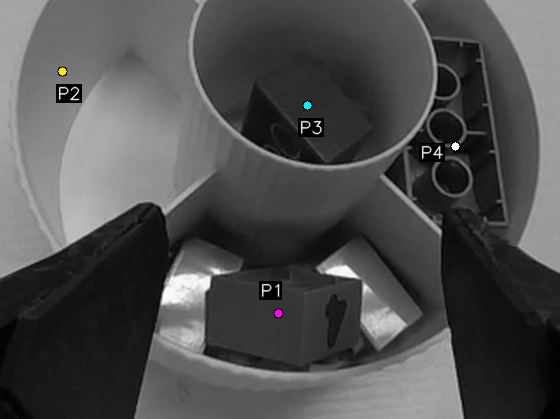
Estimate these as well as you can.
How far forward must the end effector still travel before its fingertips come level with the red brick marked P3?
roughly 1.9 inches

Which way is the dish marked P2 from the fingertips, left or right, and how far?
left by 3.0 inches

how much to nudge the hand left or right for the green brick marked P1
left by 0.3 inches

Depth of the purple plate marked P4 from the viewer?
roughly 8.2 inches

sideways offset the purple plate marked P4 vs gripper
right by 1.8 inches

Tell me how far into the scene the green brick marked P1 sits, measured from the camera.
roughly 6.9 inches

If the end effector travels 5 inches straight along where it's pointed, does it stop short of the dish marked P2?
no

